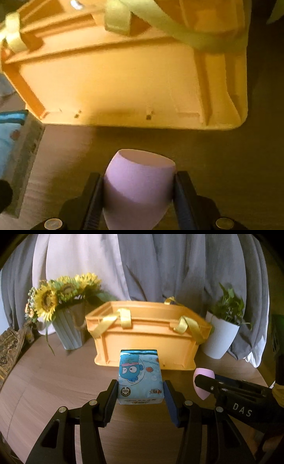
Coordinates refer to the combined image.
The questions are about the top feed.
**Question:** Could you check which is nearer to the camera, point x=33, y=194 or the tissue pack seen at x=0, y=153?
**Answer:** tissue pack seen at x=0, y=153

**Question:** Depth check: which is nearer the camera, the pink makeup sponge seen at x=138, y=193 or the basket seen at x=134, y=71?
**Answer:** pink makeup sponge

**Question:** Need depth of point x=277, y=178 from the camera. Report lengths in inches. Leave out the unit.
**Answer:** 7.0

